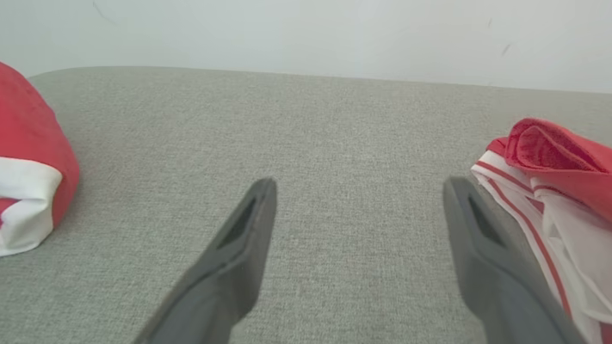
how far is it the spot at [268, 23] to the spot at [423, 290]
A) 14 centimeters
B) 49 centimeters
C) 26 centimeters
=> B) 49 centimeters
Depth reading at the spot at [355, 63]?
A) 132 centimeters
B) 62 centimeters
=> B) 62 centimeters
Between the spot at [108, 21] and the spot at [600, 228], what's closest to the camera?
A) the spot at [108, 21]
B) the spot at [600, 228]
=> B) the spot at [600, 228]
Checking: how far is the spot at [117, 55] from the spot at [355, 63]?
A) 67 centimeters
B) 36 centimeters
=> B) 36 centimeters
